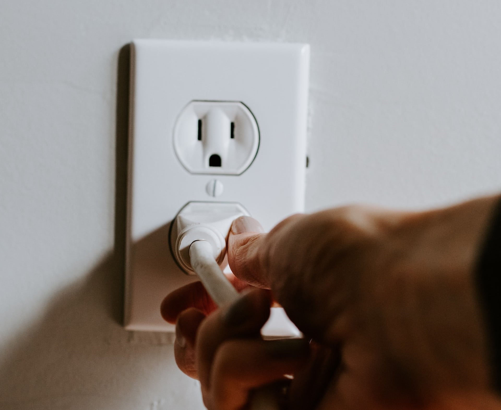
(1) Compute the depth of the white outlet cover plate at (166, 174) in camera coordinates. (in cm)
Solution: 22.4 cm
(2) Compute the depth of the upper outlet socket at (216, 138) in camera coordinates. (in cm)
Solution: 22.3 cm
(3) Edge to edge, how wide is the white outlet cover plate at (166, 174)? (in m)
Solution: 0.078 m
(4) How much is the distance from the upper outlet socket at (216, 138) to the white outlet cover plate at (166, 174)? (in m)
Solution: 0.025 m
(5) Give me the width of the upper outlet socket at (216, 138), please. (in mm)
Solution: 35 mm
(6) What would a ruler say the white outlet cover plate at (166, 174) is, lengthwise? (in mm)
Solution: 127 mm
